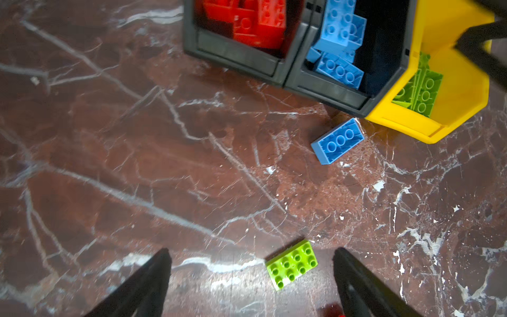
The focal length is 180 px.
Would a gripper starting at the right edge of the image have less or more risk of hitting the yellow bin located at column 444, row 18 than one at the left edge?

More

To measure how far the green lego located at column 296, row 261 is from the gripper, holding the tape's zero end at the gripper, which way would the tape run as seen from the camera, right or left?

Right

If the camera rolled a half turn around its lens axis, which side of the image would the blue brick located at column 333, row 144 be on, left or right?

Left

